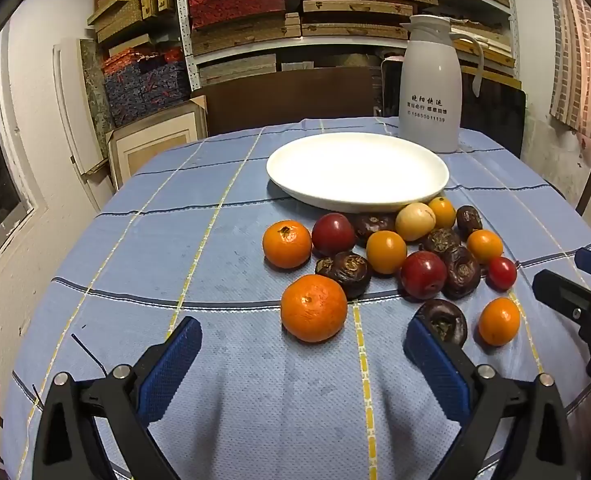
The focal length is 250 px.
| larger camera distance the point at x=439, y=87 or the point at x=274, y=452 | the point at x=439, y=87 |
| camera-to-point at x=115, y=323 distance | 19.6 cm |
| greater camera distance (the point at x=144, y=216, the point at x=312, y=398) | the point at x=144, y=216 |
| the point at x=179, y=229 observed depth | 30.7 cm |
| distance from the point at x=179, y=229 to the point at x=115, y=323 | 15.1 cm |
| the point at x=312, y=398 / the point at x=144, y=216 distance | 35.7 cm |
| depth at the point at x=441, y=376 | 7.0 cm |
